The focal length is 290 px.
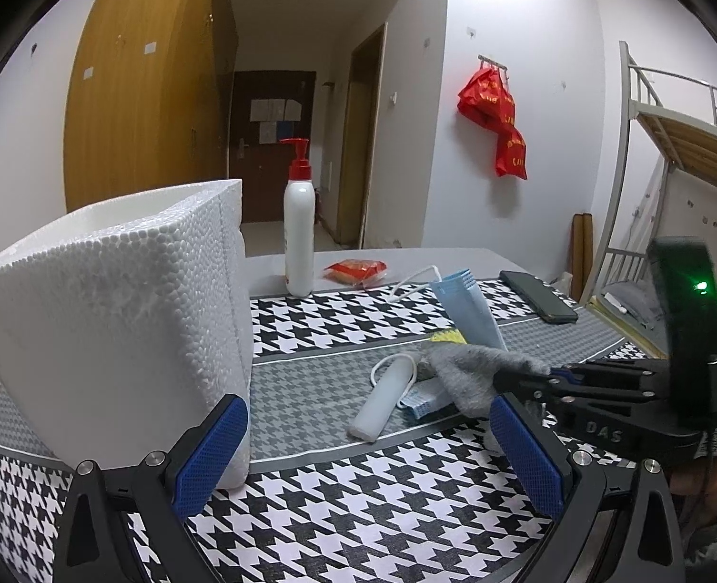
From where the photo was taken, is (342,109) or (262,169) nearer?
(342,109)

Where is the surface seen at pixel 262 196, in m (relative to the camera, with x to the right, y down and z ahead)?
(-1.246, -1.244, 3.526)

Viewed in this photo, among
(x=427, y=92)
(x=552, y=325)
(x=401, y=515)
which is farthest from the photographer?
(x=427, y=92)

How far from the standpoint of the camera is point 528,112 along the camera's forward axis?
1257 mm

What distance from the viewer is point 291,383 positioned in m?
0.24

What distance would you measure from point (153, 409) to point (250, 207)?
3853 mm

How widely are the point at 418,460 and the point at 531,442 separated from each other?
0.13 meters

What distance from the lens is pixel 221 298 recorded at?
0.471 feet

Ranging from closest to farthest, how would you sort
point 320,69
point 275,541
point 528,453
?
point 528,453 < point 275,541 < point 320,69

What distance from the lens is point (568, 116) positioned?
1325 millimetres

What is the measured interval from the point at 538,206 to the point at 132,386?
6.661ft

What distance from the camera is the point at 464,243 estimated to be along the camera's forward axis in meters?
1.54

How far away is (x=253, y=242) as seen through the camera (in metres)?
2.93

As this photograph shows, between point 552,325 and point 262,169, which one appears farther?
point 262,169

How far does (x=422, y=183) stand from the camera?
1389 mm

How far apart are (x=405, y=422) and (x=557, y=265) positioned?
2274 millimetres

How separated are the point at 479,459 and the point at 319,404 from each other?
0.13m

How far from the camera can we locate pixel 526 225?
1614 millimetres

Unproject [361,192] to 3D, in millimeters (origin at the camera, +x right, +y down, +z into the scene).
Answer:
(28, -960, 2746)

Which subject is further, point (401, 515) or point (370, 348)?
point (370, 348)

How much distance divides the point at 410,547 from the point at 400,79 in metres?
1.98

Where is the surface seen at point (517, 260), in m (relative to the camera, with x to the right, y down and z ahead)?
(1.041, -0.213, 1.721)

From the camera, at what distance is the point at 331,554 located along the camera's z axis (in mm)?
114
